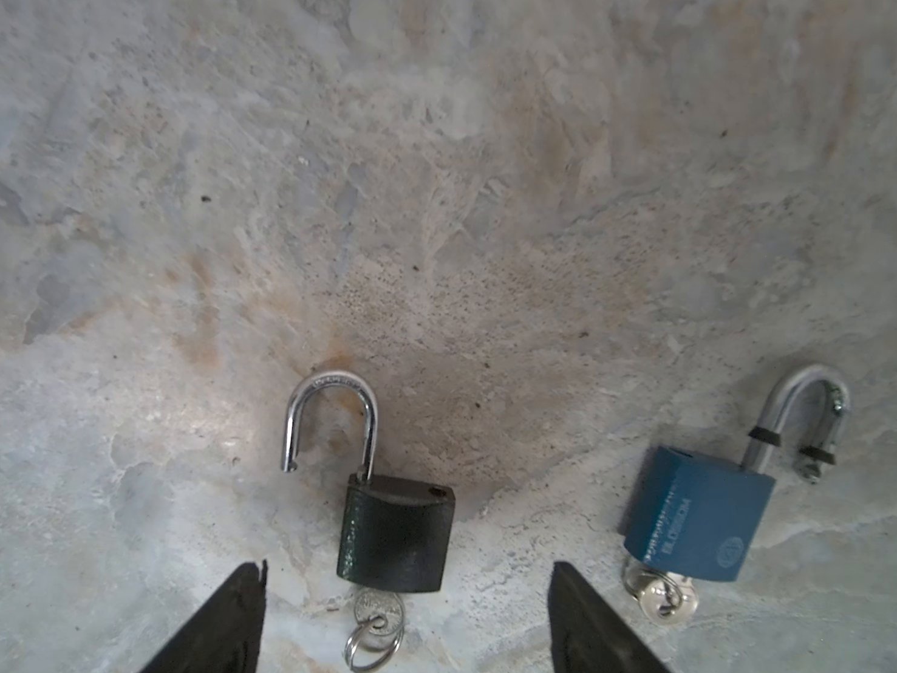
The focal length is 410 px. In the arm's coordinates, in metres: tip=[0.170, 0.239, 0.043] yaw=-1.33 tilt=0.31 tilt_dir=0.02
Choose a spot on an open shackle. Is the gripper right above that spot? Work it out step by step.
Open shackle: at (333, 415)
Going straight down, the gripper lands at: (386, 531)
Error right in the picture ≈ -0.015 m
Error up in the picture ≈ 0.027 m
Picture right, in the arm's axes = (cos(yaw), sin(yaw)) = (cos(-1.33), sin(-1.33)) = (0.238, -0.971)
Picture up, in the arm's axes = (-sin(yaw), cos(yaw)) = (0.971, 0.238)
Move = error right × picture right + error up × picture up = -0.015 × (0.238, -0.971) + 0.027 × (0.971, 0.238) = (0.023, 0.021) m
New position = tip + move = (0.170, 0.239) + (0.023, 0.021) = (0.193, 0.260) m
Length of the move = √(0.023² + 0.021²) = 0.031 m
Lined up (within 0.02 m)? 0.031 ≥ 0.02, so no
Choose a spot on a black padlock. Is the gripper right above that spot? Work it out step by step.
Black padlock: at (396, 536)
Going straight down, the gripper lands at: (386, 531)
Error right in the picture ≈ 0.003 m
Error up in the picture ≈ -0.002 m
Picture right, in the arm's axes = (cos(yaw), sin(yaw)) = (cos(-1.33), sin(-1.33)) = (0.238, -0.971)
Picture up, in the arm's axes = (-sin(yaw), cos(yaw)) = (0.971, 0.238)
Move = error right × picture right + error up × picture up = 0.003 × (0.238, -0.971) + (-0.002) × (0.971, 0.238) = (-0.001, -0.003) m
New position = tip + move = (0.170, 0.239) + (-0.001, -0.003) = (0.169, 0.236) m
Length of the move = √((-0.001)² + (-0.003)²) = 0.003 m
Lined up (within 0.02 m)? 0.003 < 0.02, so yes
